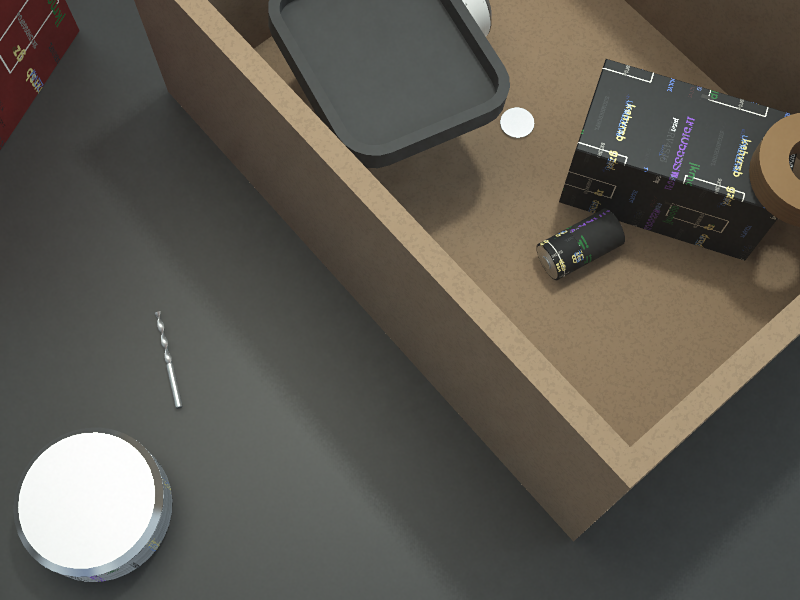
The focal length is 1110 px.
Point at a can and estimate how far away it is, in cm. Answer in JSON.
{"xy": [92, 505], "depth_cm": 62.7}
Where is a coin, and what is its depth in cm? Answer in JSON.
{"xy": [517, 123], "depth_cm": 74.6}
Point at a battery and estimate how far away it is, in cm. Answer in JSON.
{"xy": [580, 244], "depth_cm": 69.0}
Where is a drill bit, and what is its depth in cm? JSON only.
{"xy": [169, 363], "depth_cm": 68.8}
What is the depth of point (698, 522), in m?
0.660
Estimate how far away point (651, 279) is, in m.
0.710
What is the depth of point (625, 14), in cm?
77.8
